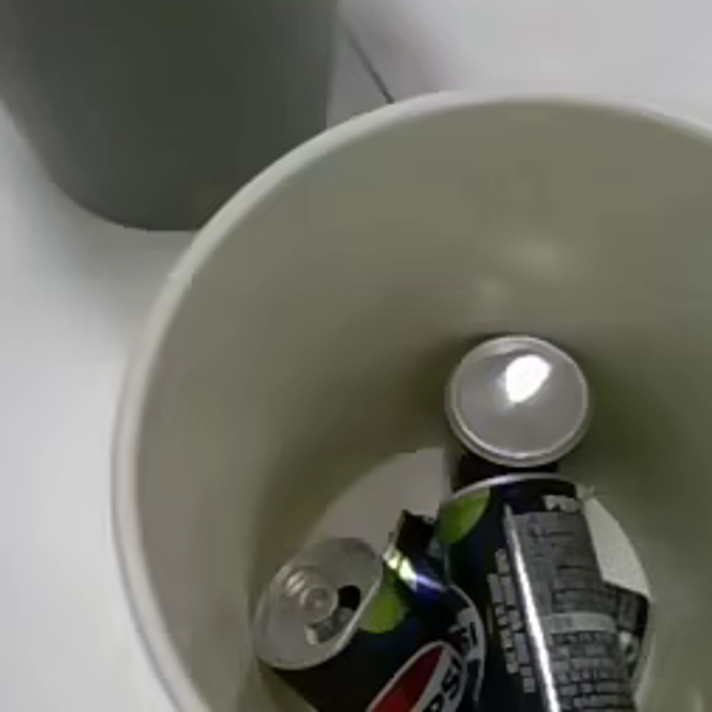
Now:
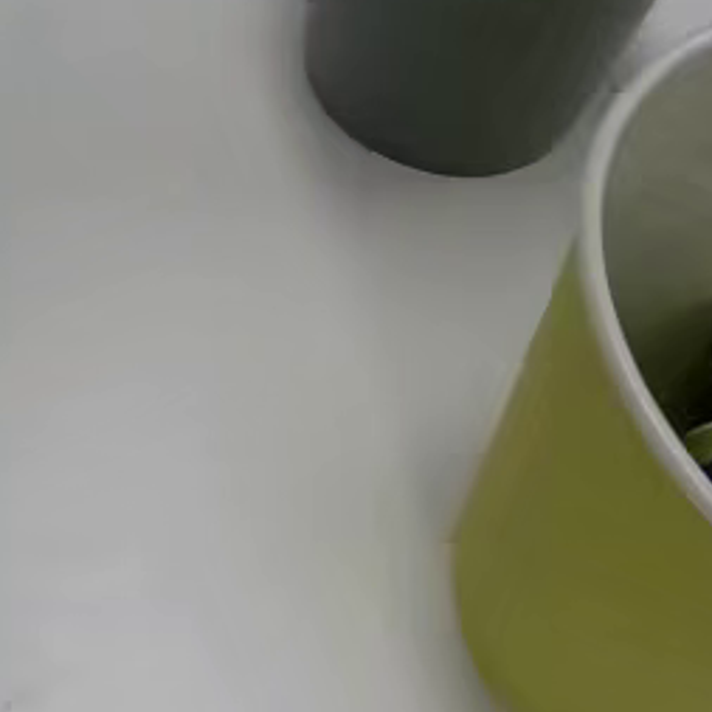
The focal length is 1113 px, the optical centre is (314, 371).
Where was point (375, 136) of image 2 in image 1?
[118, 216]
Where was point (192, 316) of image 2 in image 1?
out of view
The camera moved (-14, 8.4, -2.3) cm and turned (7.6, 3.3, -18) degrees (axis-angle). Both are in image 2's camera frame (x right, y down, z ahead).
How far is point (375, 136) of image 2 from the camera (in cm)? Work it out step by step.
In image 1: (118, 216)
Lens distortion: small
Without the rotation = (118, 216) rotated by (-7.6, -3.3, 18) degrees = (90, 299)
Parallax in x = 90 - 375 = -285 px
Pixels from centre = 90 - 314 = -224 px
Depth = (focal length × move right - pixels from centre × move ahead) / parallax = (1113 × (-14) - (-224) × (-2.3)) / (-285) = (-15582 - 515.2) / (-285) = -16097.2 / (-285) = 56.5 cm
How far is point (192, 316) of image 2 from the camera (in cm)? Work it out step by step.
In image 1: out of view, so can't triangulate
Estimated depth ≈ 50.7 cm
